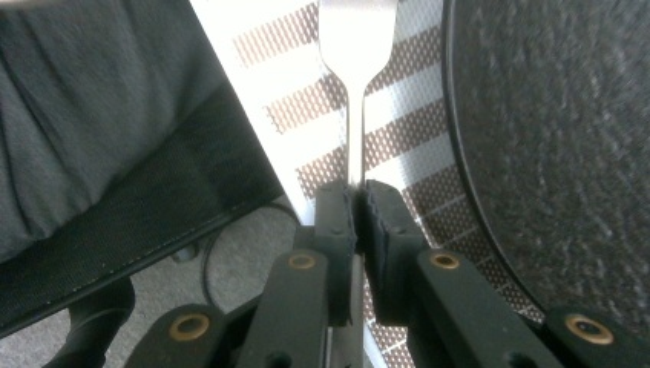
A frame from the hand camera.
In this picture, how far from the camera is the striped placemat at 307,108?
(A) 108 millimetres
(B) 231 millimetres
A
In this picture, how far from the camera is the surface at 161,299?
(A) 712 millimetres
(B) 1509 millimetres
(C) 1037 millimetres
A
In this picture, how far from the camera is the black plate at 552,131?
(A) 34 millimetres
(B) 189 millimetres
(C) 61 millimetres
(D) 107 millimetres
D
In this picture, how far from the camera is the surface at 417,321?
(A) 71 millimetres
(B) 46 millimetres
A
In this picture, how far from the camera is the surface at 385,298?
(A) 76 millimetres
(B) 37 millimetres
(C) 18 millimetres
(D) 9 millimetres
A
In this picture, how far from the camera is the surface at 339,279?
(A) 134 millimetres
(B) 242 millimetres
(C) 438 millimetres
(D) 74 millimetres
D
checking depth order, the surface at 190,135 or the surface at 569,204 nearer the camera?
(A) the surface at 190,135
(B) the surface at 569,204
B
